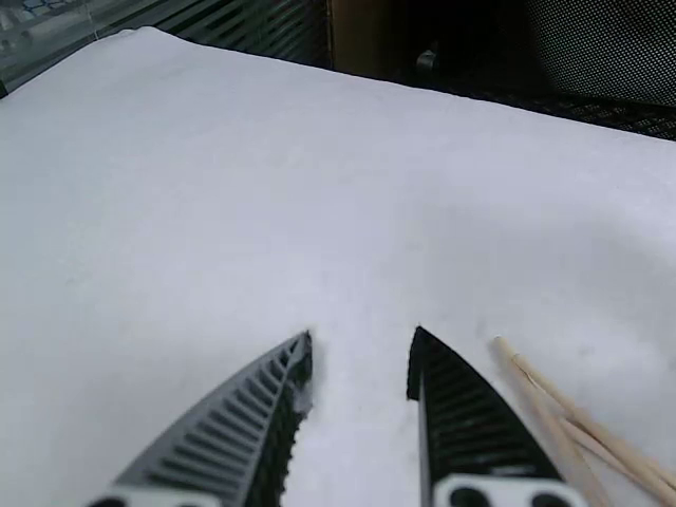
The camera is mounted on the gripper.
### I need to know if the spot at (157,344) is closer than 15 centimetres to the camera. Write 1 for yes and 0 for no.
0

### depth of the spot at (67,138)
(Unit: cm) Roughly is fine. Number only.
40

### Depth estimate for the spot at (141,66), please. (Unit: cm) Roughly is fine. Number only.
49

### Tell me the distance from the viewpoint to the spot at (343,45). (Unit: cm) Roughly is fine. Number only.
104

### I'd like the distance from the camera to the spot at (216,241). (Unit: cm) Roughly is fine. Number only.
31

### What's the length of the vector from the spot at (60,479) to the spot at (157,344)? (Unit: cm) Roughly is fine. Number only.
7

### Checking: how far is the spot at (173,466) from my camera right now? (Unit: cm) Roughly is fine. Number only.
8

